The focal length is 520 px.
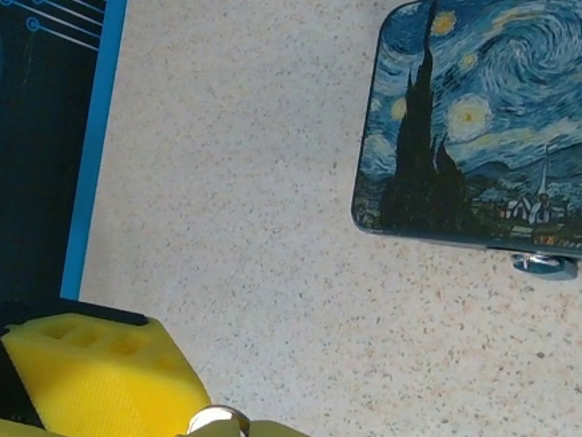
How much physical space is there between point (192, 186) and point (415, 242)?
0.859ft

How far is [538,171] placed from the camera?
0.242m

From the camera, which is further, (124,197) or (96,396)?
(124,197)

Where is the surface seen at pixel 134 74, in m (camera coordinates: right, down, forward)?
(-0.199, -0.183, 0.659)

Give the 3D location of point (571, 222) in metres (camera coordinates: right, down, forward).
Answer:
(0.117, 0.002, 0.229)

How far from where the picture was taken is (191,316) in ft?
1.655

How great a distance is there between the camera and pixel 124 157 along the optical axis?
2.112 ft

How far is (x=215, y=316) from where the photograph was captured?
48.1 cm

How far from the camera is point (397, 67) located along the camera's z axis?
0.986ft

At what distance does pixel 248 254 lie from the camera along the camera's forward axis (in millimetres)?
464

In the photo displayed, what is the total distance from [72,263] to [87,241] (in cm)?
5.1

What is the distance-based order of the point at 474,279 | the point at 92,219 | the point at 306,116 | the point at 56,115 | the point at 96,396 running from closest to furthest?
1. the point at 96,396
2. the point at 474,279
3. the point at 306,116
4. the point at 92,219
5. the point at 56,115

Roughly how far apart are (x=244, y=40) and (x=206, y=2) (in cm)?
9.5

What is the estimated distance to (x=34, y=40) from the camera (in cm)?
69.3

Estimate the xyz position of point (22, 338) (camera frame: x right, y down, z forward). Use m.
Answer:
(-0.071, 0.032, 0.130)

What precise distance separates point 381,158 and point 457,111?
0.046 m

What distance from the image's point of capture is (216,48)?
0.545 metres

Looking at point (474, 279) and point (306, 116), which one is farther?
point (306, 116)

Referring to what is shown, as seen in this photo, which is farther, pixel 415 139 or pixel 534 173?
pixel 415 139

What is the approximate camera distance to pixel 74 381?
124 mm

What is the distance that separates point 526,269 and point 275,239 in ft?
0.701

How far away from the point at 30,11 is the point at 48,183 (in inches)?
9.09

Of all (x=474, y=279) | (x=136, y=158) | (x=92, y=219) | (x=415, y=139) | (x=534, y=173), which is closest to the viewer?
(x=534, y=173)
